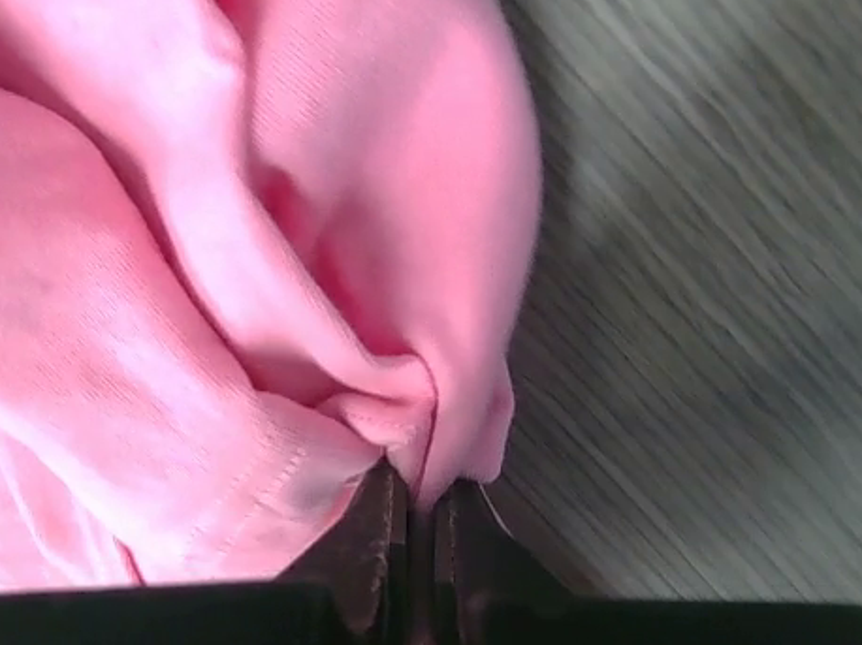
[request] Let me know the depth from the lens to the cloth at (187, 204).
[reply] roughly 115 mm
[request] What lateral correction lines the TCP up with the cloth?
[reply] 37 mm left
